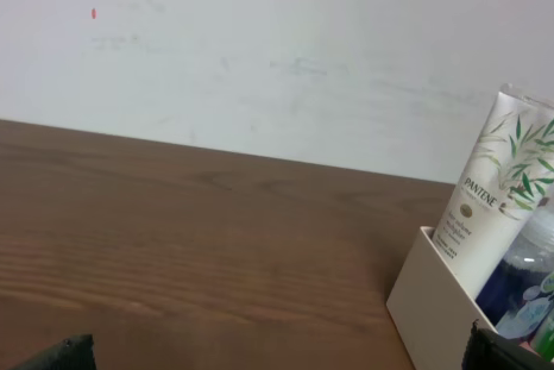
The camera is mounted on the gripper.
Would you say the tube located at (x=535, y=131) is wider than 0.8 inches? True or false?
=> true
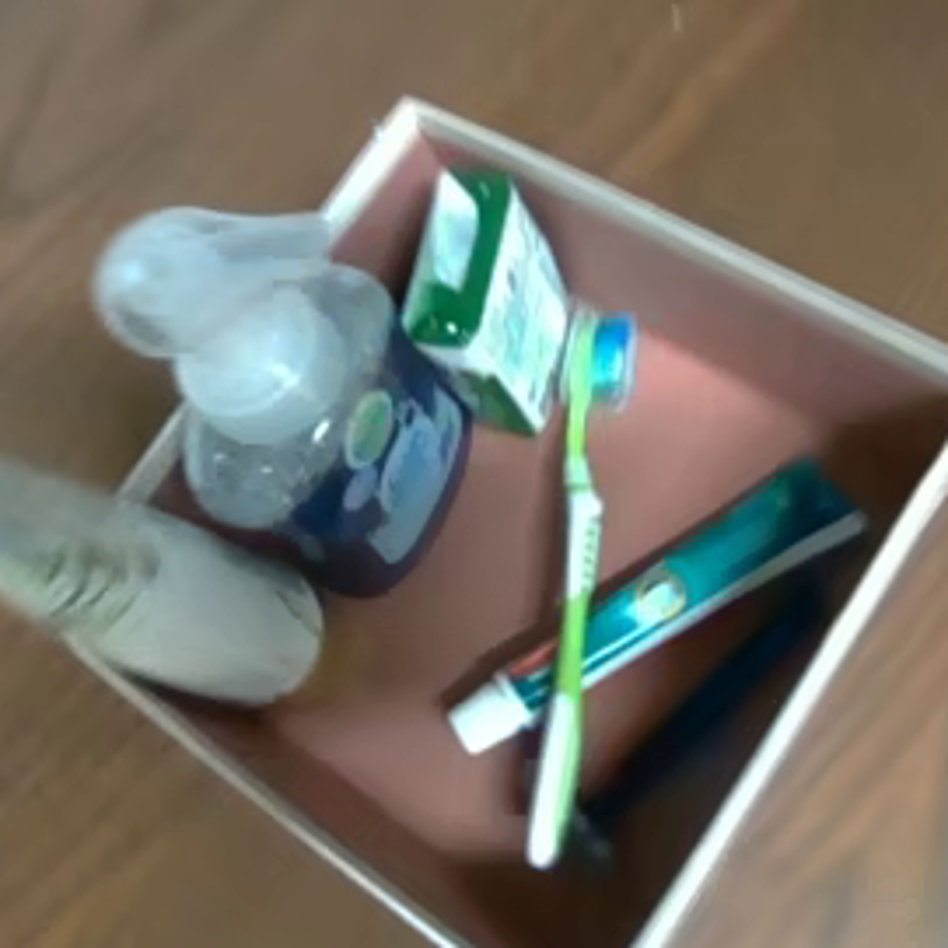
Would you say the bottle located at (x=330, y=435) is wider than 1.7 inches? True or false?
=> true
